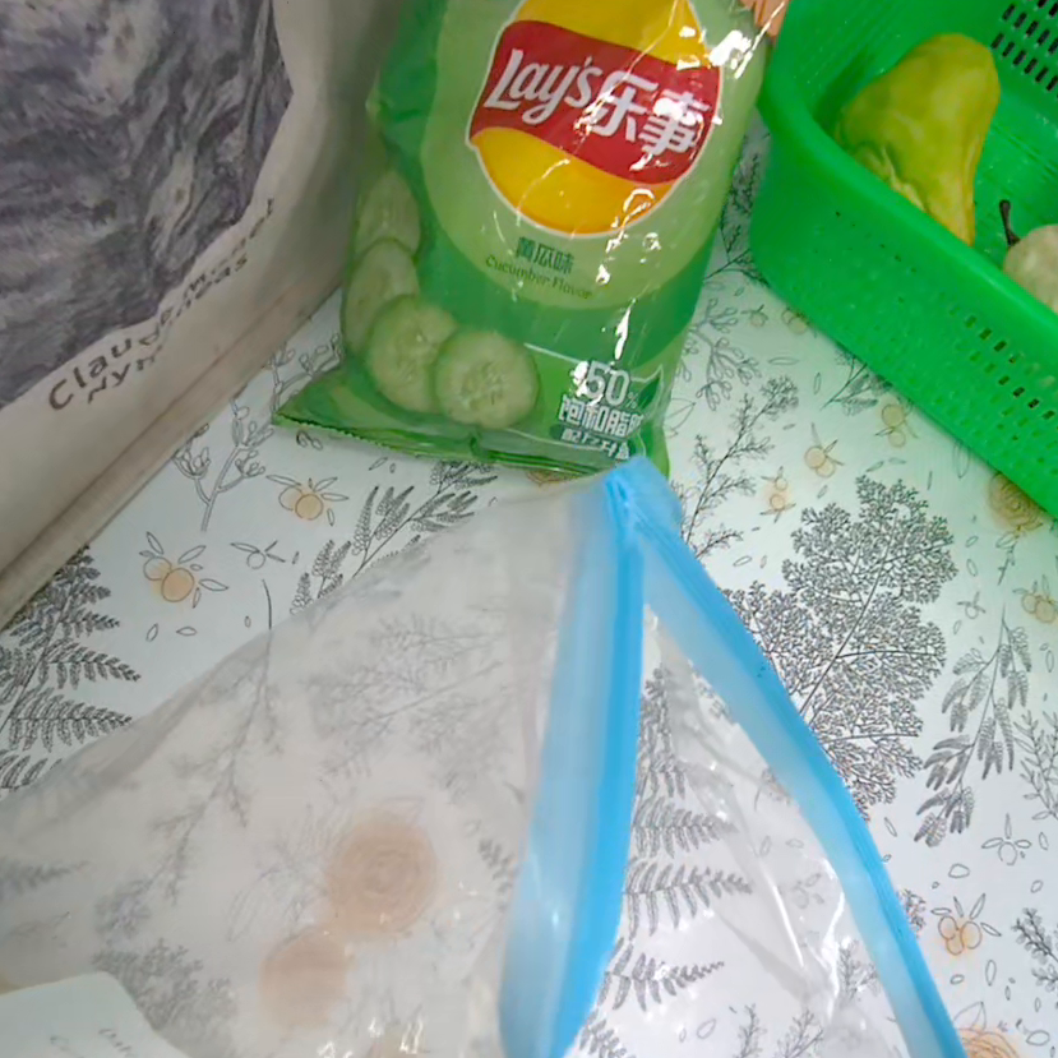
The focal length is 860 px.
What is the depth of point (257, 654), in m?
0.326
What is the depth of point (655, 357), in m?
0.308
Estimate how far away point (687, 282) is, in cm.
30.0
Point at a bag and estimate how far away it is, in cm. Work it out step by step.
Location: (571, 83)
Edges: (374, 122), (714, 235)
Apparent size = sqrt((714 - 374)^2 + (235 - 122)^2) = 358 px
True size ≈ 12.4 cm
Distance = focal length * true size / apparent size = 860 * 12.4 / 358 = 29.8 cm
